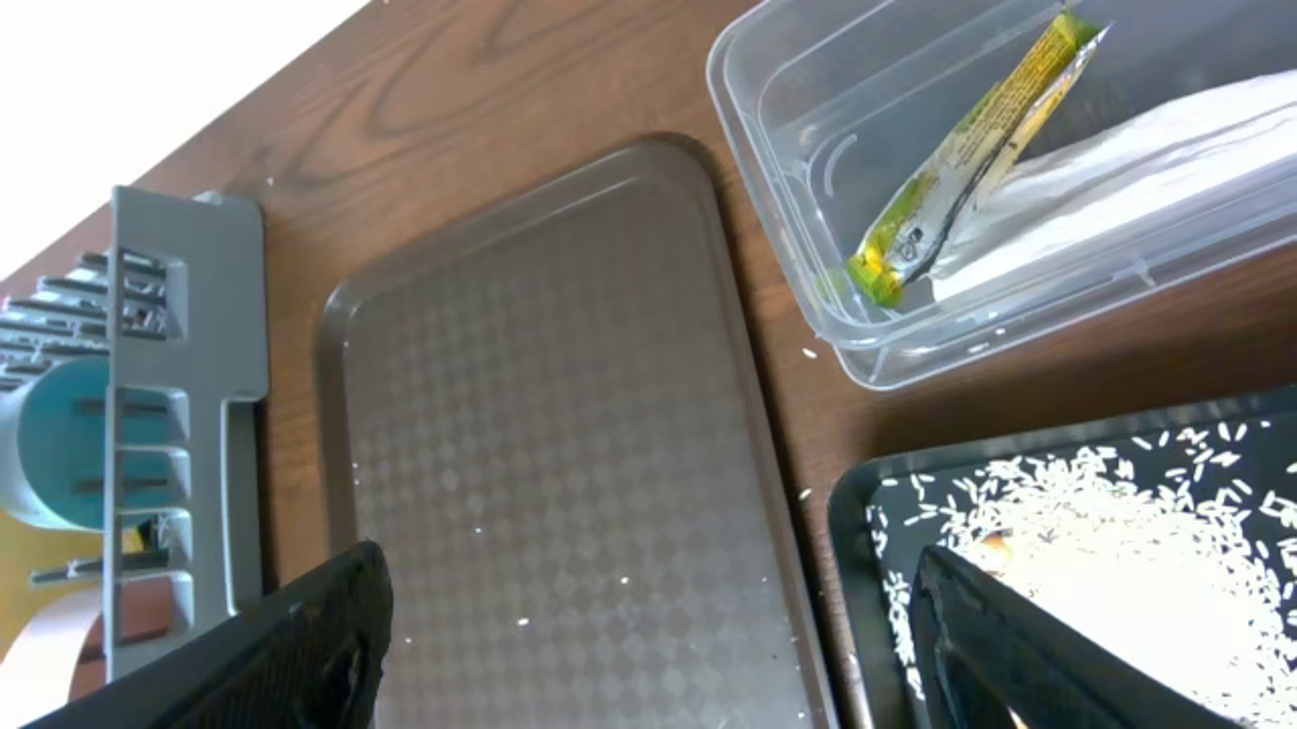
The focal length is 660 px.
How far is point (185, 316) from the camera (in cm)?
45.1
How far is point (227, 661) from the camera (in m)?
0.062
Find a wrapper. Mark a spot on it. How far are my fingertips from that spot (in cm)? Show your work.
Where the fingertips would meet: pixel (640, 603), depth ~ 9.5 cm
Wrapper: pixel (973, 140), depth ~ 25.7 cm
Forward = object depth - fingertip depth = 25.7 - 9.5 = 16.2 cm
Right of the fingertips ~ 13.1 cm
Down from the fingertips ~ -12.2 cm
Total distance = sqrt(forward**2 + right**2 + down**2) = sqrt(16.2**2 + 13.1**2 + (-12.2)**2) = 24.1 cm
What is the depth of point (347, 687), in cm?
8.4
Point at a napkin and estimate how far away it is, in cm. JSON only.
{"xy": [1164, 165], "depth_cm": 23.6}
